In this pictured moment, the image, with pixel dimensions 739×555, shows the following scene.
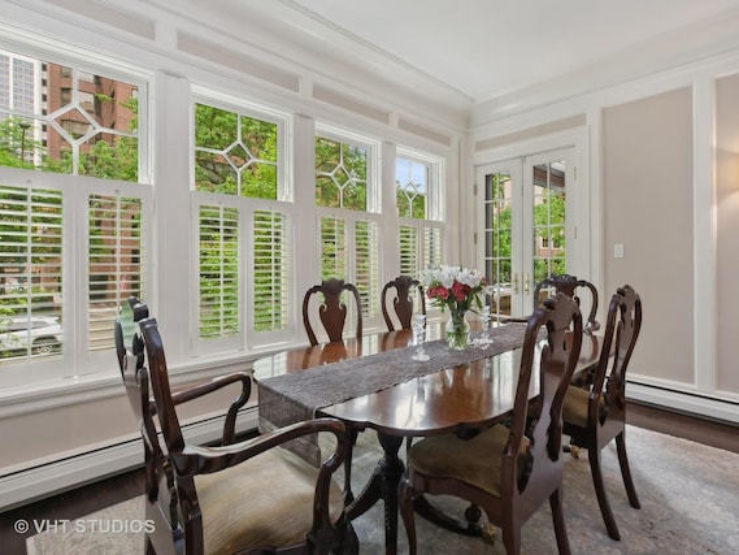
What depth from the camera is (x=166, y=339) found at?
2625mm

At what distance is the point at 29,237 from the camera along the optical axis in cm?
217

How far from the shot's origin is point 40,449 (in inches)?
86.9

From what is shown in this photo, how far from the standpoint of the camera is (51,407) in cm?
222

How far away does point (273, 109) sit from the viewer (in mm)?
3139

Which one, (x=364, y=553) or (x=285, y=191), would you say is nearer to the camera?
(x=364, y=553)

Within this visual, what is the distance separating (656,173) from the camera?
333cm

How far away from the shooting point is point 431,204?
4.54 m

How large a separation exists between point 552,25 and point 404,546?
11.6ft

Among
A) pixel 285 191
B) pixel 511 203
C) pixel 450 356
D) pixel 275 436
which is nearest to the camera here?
pixel 275 436

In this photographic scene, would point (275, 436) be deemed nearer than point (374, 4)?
Yes

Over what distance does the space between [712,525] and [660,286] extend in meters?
2.09

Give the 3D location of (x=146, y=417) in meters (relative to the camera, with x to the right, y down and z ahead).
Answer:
(-0.58, 0.37, 1.08)

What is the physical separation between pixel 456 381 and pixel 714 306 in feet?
8.96

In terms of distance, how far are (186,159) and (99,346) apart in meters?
1.26

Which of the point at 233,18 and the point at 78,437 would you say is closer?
the point at 78,437

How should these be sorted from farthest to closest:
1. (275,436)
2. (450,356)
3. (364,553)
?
(450,356), (364,553), (275,436)

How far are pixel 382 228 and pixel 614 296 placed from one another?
8.04 ft

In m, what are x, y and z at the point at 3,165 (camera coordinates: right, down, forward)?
(-1.86, -0.57, 2.13)

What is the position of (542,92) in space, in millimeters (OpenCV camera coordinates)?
(1746, -1858, 3988)

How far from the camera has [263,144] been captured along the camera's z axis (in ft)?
10.3

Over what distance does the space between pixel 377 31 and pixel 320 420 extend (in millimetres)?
3029

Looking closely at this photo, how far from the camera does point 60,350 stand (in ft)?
7.47
